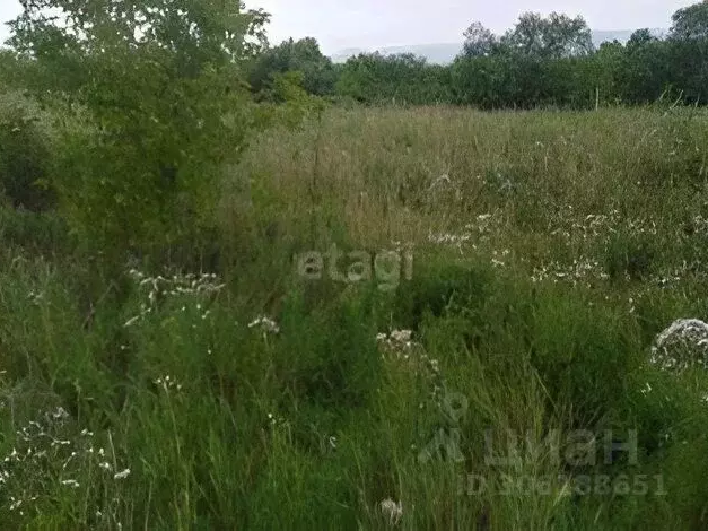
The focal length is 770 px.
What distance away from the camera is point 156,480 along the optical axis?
2698 mm

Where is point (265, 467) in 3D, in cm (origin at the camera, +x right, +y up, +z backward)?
(-32, -73, -279)

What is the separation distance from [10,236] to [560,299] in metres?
3.82

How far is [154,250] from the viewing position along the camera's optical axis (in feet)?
15.7

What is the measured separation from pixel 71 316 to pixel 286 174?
3.36 metres

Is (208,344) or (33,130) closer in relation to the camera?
(208,344)

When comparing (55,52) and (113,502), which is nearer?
(113,502)

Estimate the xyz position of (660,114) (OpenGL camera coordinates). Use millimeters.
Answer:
(3834, 1889, -9681)

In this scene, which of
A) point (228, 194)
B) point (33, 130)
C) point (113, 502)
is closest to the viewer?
point (113, 502)

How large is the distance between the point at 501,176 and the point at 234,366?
15.4 ft

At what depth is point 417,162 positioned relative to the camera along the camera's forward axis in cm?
784

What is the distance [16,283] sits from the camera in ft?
13.7

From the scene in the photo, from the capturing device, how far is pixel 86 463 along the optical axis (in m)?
2.75

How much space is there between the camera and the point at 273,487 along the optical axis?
2.57 meters

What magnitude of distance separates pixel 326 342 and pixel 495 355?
0.74m

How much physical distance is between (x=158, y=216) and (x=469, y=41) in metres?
30.5

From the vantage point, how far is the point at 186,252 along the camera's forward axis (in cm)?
483

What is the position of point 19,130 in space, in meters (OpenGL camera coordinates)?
(-3.01, 1.22, -6.98)

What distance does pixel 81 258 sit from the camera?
192 inches

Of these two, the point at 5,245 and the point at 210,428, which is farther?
the point at 5,245

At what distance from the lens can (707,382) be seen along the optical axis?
129 inches

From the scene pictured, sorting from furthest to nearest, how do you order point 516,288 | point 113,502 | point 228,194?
point 228,194 → point 516,288 → point 113,502

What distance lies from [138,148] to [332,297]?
4.82 ft
